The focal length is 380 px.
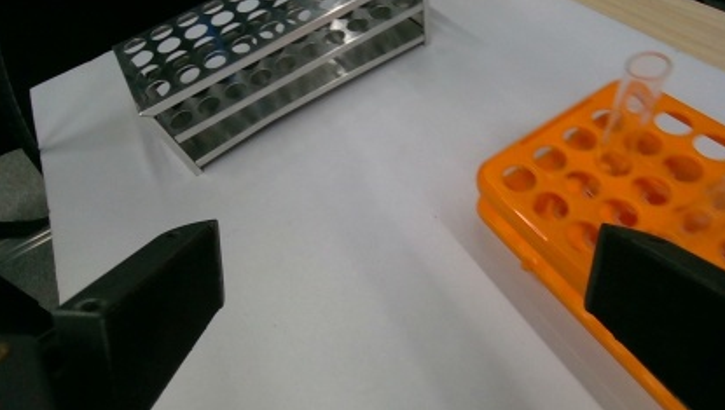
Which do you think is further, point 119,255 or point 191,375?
point 119,255

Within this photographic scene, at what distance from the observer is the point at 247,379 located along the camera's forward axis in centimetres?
22.4

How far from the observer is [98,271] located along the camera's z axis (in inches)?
11.20

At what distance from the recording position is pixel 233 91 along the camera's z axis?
0.30m

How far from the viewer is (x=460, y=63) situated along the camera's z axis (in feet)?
1.09

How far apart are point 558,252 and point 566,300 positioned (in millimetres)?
32

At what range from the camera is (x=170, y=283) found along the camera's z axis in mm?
71

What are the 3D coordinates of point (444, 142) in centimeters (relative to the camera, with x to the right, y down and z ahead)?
(6.3, -4.8, 29.1)

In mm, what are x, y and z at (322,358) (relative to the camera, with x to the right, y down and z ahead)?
(-24, 91, 223)

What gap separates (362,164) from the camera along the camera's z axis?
29.3 centimetres

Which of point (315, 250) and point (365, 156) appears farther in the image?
point (365, 156)

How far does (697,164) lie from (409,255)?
0.529ft

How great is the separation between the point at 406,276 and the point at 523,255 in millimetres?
71

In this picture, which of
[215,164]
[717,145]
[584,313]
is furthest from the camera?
[215,164]

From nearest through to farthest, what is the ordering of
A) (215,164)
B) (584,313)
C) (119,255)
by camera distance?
1. (584,313)
2. (119,255)
3. (215,164)

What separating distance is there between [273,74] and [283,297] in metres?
0.17

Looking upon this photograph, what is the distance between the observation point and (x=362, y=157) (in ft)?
0.97

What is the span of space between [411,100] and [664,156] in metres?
0.18

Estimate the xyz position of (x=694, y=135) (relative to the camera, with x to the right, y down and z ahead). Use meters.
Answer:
(0.178, -0.038, 0.202)

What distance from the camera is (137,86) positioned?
0.28m

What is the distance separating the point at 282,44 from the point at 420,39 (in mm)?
134

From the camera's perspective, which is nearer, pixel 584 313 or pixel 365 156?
pixel 584 313

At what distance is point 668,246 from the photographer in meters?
0.07
